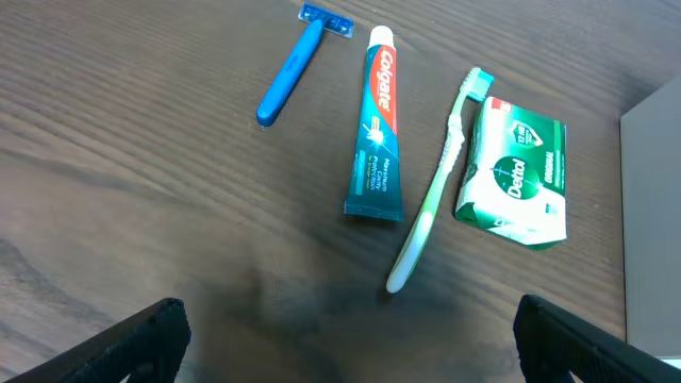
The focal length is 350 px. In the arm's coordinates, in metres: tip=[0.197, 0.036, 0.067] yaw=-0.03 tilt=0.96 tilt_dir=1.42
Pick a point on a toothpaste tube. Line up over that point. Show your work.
Toothpaste tube: pixel (375, 198)
Spot straight below the gripper: (311, 341)
Offset right in the image ~ 0.032 m
Offset up in the image ~ 0.074 m
Image right, in the arm's axes = (cos(yaw), sin(yaw)) = (cos(-0.03), sin(-0.03)) = (1.000, -0.030)
Image up, in the arm's axes = (-sin(yaw), cos(yaw)) = (0.030, 1.000)
Move = offset right * image right + offset up * image up = 0.032 * (1.000, -0.030) + 0.074 * (0.030, 1.000) = (0.034, 0.073) m
New position = tip + move = (0.197, 0.036) + (0.034, 0.073) = (0.231, 0.109) m
Length of the move = sqrt(0.034**2 + 0.073**2) = 0.081 m
Lined up to begin with (within 0.02 m)? 0.081 >= 0.02, so no
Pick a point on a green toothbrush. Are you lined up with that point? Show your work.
Green toothbrush: pixel (479, 80)
Spot straight below the gripper: (311, 341)
Offset right in the image ~ 0.115 m
Offset up in the image ~ 0.179 m
Image right, in the arm's axes = (cos(yaw), sin(yaw)) = (cos(-0.03), sin(-0.03)) = (1.000, -0.030)
Image up, in the arm's axes = (-sin(yaw), cos(yaw)) = (0.030, 1.000)
Move = offset right * image right + offset up * image up = 0.115 * (1.000, -0.030) + 0.179 * (0.030, 1.000) = (0.120, 0.176) m
New position = tip + move = (0.197, 0.036) + (0.120, 0.176) = (0.317, 0.212) m
Length of the move = sqrt(0.120**2 + 0.176**2) = 0.213 m
Lined up (within 0.02 m)? 0.213 >= 0.02, so no
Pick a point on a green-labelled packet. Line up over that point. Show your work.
Green-labelled packet: pixel (512, 196)
Spot straight below the gripper: (311, 341)
Offset right in the image ~ 0.103 m
Offset up in the image ~ 0.072 m
Image right, in the arm's axes = (cos(yaw), sin(yaw)) = (cos(-0.03), sin(-0.03)) = (1.000, -0.030)
Image up, in the arm's axes = (-sin(yaw), cos(yaw)) = (0.030, 1.000)
Move = offset right * image right + offset up * image up = 0.103 * (1.000, -0.030) + 0.072 * (0.030, 1.000) = (0.105, 0.069) m
New position = tip + move = (0.197, 0.036) + (0.105, 0.069) = (0.302, 0.105) m
Length of the move = sqrt(0.105**2 + 0.069**2) = 0.126 m
Lined up to begin with (within 0.02 m)? 0.126 >= 0.02, so no
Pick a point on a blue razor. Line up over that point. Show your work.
Blue razor: pixel (322, 19)
Spot straight below the gripper: (311, 341)
Offset right in the image ~ -0.004 m
Offset up in the image ~ 0.220 m
Image right, in the arm's axes = (cos(yaw), sin(yaw)) = (cos(-0.03), sin(-0.03)) = (1.000, -0.030)
Image up, in the arm's axes = (-sin(yaw), cos(yaw)) = (0.030, 1.000)
Move = offset right * image right + offset up * image up = -0.004 * (1.000, -0.030) + 0.220 * (0.030, 1.000) = (0.003, 0.220) m
New position = tip + move = (0.197, 0.036) + (0.003, 0.220) = (0.200, 0.256) m
Length of the move = sqrt(0.003**2 + 0.220**2) = 0.220 m
Lined up to begin with (within 0.02 m)? 0.220 >= 0.02, so no
